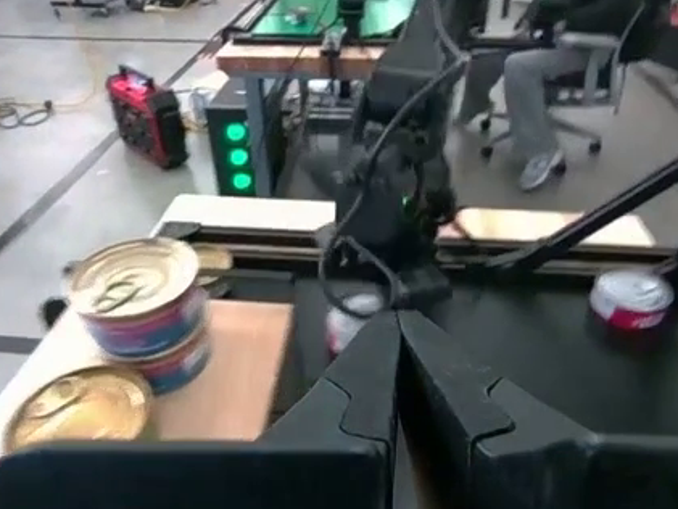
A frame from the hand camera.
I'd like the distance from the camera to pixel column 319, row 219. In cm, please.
about 82.7 centimeters
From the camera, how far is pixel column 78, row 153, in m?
about 2.940 meters
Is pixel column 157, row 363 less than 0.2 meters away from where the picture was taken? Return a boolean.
false
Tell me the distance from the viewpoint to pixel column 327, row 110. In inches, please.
about 108.6 inches
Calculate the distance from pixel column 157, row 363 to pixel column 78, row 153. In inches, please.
about 117.1 inches
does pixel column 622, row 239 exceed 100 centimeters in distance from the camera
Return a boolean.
false
